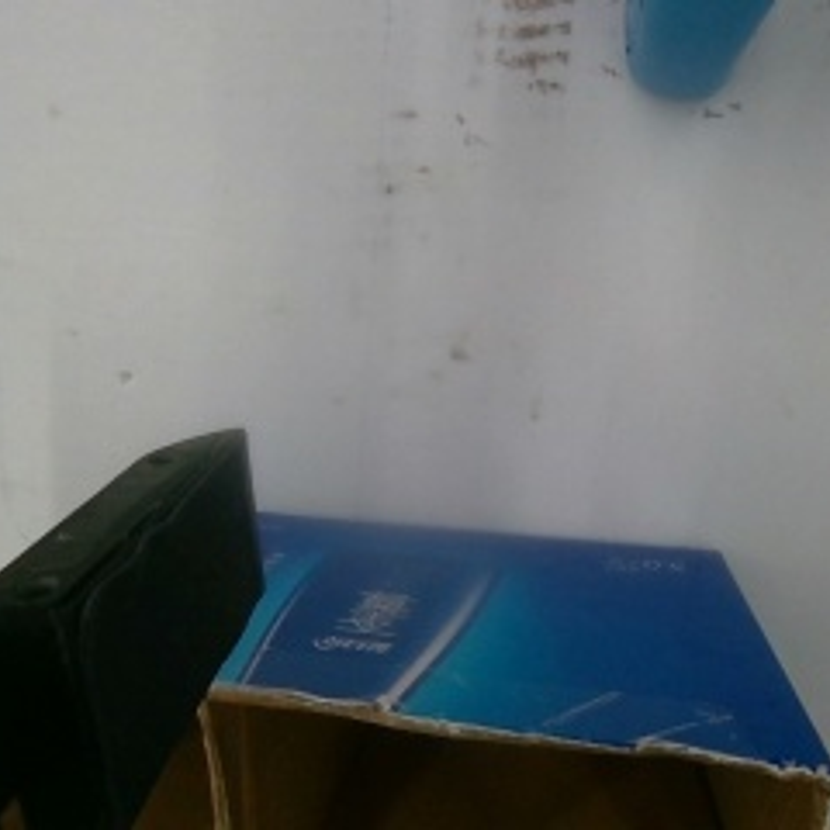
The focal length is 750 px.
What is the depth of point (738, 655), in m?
0.223
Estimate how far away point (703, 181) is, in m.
0.308
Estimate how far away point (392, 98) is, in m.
0.315
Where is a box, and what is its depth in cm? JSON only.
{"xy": [478, 679], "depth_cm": 19.7}
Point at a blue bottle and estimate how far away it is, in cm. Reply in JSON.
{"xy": [683, 39], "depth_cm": 26.2}
